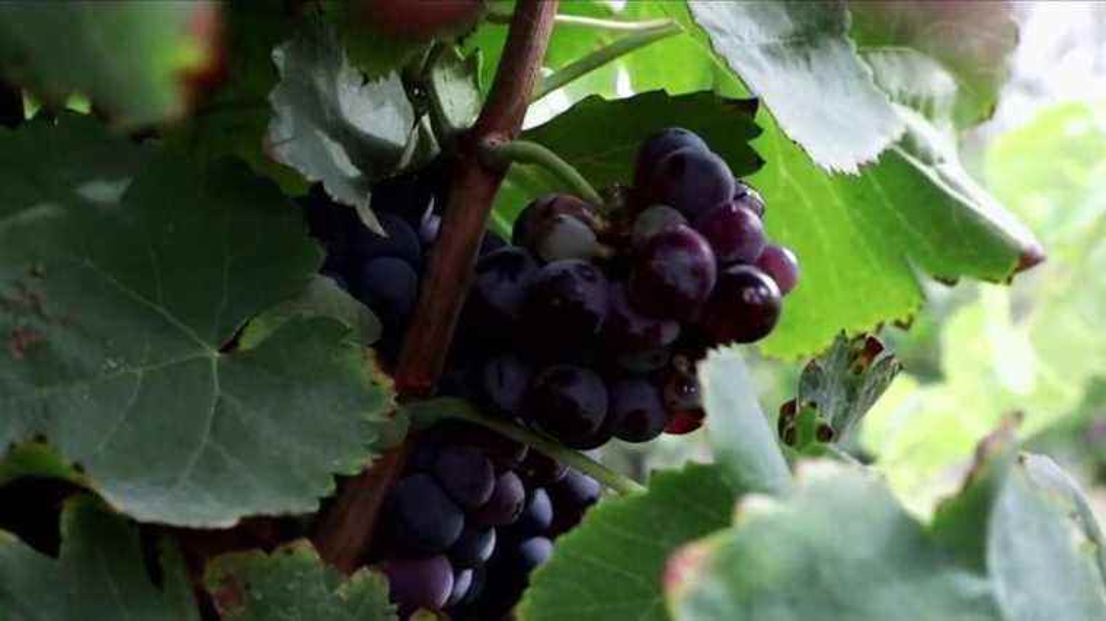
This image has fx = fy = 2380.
camera-nearest of the green grape leaf at pixel <878, 233> and the dark purple grape at pixel <673, 274> = the dark purple grape
camera range to the shaded leaf at pixel <339, 119> = 0.44m
sensor-to-single grape at pixel <565, 306> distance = 0.42m
pixel <929, 162> depth beyond pixel <520, 506> = 0.09m
